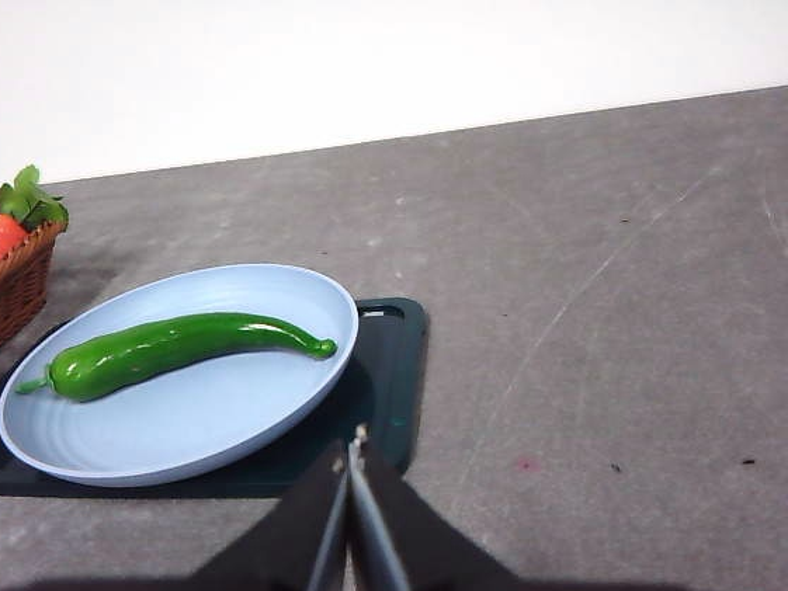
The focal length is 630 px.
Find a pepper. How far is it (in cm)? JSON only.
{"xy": [106, 364], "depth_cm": 36.2}
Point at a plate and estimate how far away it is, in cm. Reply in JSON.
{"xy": [187, 421], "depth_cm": 34.2}
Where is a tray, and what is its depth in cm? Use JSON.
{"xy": [377, 389], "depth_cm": 34.4}
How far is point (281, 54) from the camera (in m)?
0.685
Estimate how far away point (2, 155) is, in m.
0.779
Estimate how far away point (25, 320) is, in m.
0.482
